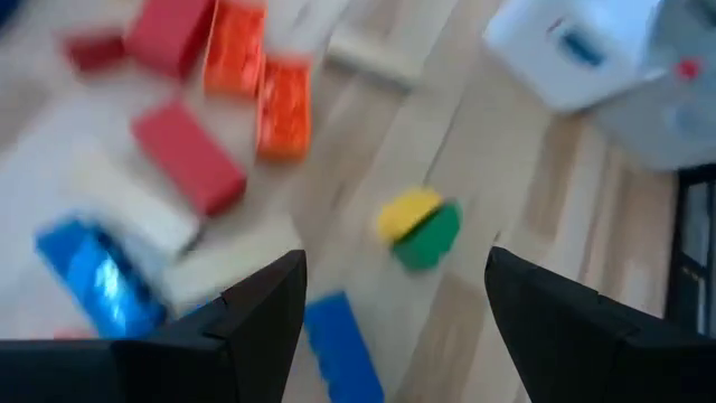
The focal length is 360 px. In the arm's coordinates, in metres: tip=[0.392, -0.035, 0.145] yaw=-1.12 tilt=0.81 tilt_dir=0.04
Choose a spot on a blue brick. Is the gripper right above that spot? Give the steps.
Blue brick: pixel (340, 343)
Spot straight below the gripper: (295, 309)
Offset right in the picture ≈ 0.019 m
Offset up in the picture ≈ -0.019 m
Picture right, in the arm's axes = (cos(yaw), sin(yaw)) = (cos(-1.12), sin(-1.12)) = (0.436, -0.900)
Picture up, in the arm's axes = (-sin(yaw), cos(yaw)) = (0.900, 0.436)
Move = offset right × picture right + offset up × picture up = 0.019 × (0.436, -0.900) + (-0.019) × (0.900, 0.436) = (-0.009, -0.025) m
Target = tip + move = (0.392, -0.035) + (-0.009, -0.025) = (0.383, -0.060) m
Length of the move = √((-0.009)² + (-0.025)²) = 0.027 m
Lined up (within 0.02 m)? 0.027 ≥ 0.02, so no
